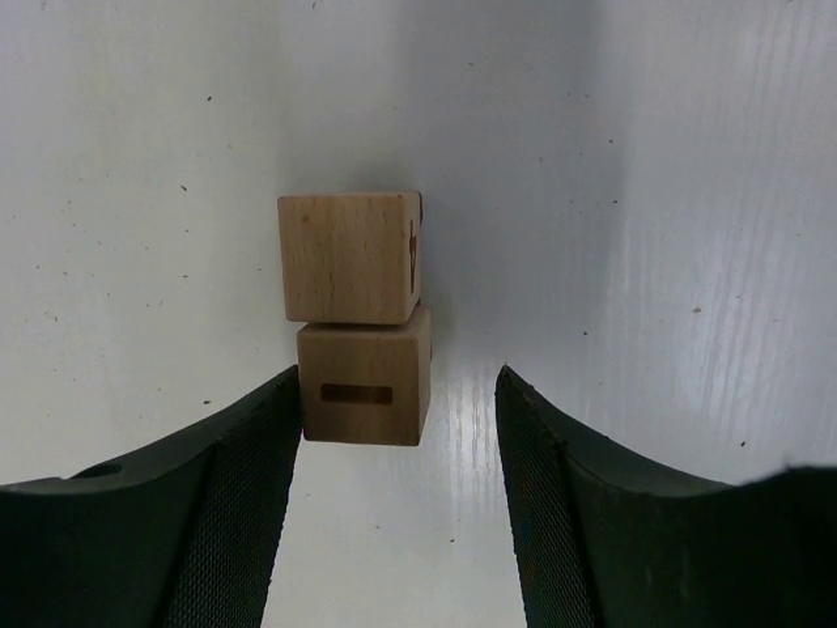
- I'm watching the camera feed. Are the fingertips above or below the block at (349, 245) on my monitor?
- Below.
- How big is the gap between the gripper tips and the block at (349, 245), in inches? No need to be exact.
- Roughly 2 in.
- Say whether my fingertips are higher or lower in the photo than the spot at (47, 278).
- Lower.
